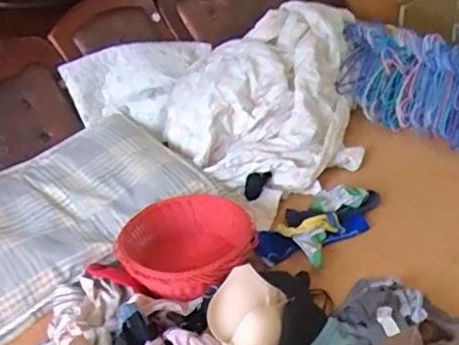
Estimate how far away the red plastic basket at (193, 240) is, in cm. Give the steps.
Opposite edges: (114, 247), (254, 247)
Real span: about 30.0 cm
Span in the image = 254 - 114 = 140 px
Focal length: about 560 px
Distance from the camera = focal length * real span / span in the image = 560 * 30.0 / 140 = 120.0 cm
